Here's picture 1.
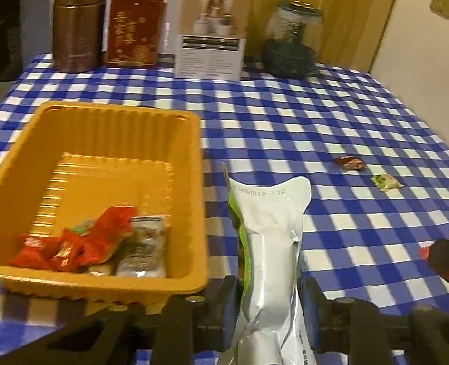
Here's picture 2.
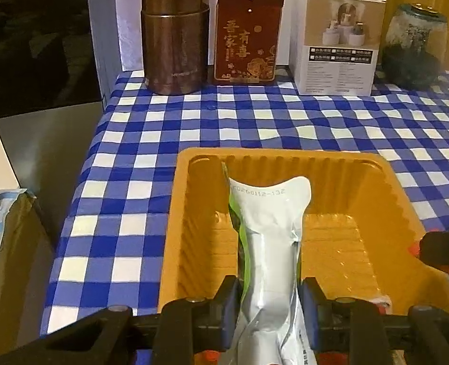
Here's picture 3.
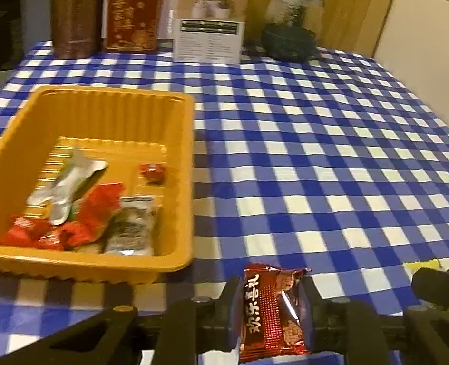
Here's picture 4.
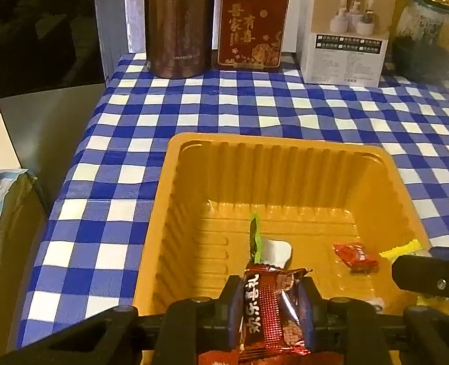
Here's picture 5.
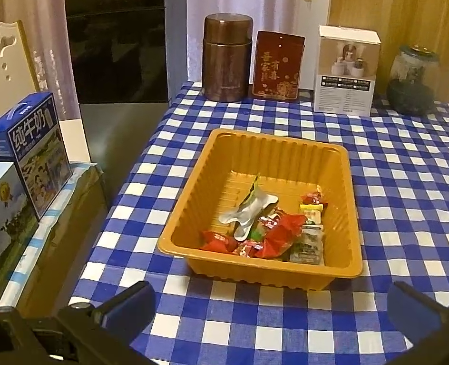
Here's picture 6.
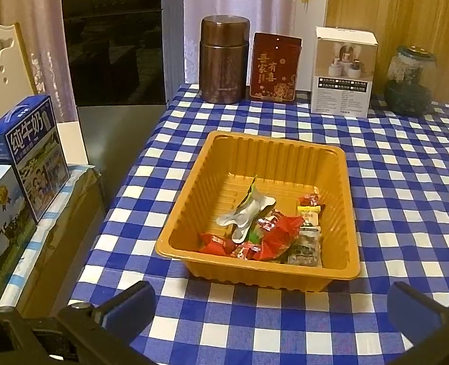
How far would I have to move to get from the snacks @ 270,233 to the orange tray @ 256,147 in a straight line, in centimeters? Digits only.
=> 18.5
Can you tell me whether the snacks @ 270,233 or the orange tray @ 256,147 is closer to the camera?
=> snacks
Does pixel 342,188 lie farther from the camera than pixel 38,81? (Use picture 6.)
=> No
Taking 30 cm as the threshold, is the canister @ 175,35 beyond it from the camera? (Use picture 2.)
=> Yes
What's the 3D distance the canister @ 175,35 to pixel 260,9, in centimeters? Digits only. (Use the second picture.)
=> 14.1
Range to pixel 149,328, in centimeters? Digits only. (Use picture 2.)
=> 9.4
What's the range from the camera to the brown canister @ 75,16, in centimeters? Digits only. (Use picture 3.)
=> 60.1
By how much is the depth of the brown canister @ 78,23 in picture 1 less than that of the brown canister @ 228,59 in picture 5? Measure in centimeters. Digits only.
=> 16.7
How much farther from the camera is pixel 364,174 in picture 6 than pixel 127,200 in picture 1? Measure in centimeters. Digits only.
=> 19.1
